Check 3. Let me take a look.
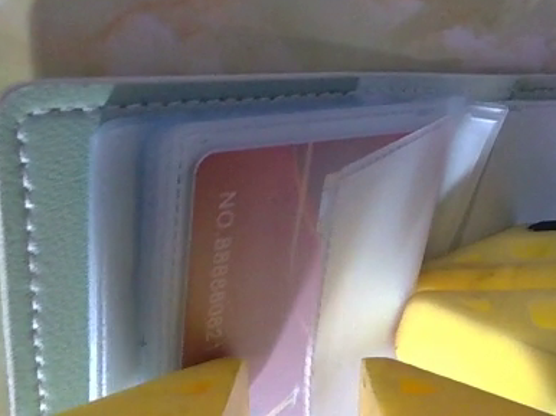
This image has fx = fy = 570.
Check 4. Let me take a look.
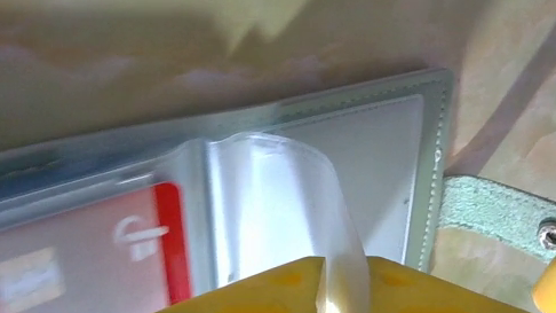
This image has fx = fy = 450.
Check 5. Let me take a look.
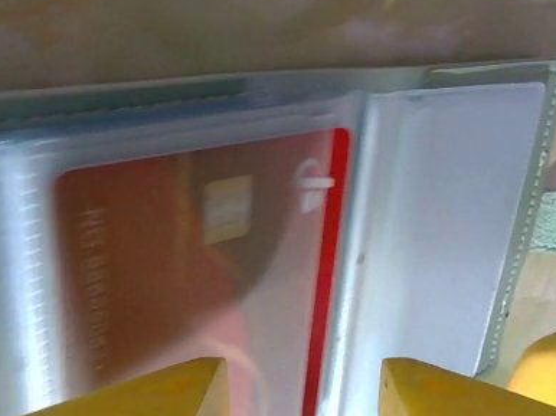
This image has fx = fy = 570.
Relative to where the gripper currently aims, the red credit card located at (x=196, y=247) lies 0.7in to the left and 0.7in up.
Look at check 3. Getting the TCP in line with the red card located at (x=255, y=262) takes 0.3in to the left and 0.7in up.
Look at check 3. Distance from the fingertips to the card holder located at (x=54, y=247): 1.7in.
